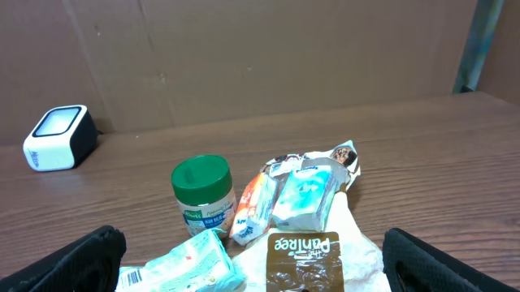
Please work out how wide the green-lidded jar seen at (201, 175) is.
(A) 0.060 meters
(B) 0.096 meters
A
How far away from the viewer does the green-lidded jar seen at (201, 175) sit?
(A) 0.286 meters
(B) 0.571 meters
A
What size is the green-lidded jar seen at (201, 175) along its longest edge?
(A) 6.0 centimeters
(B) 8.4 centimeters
B
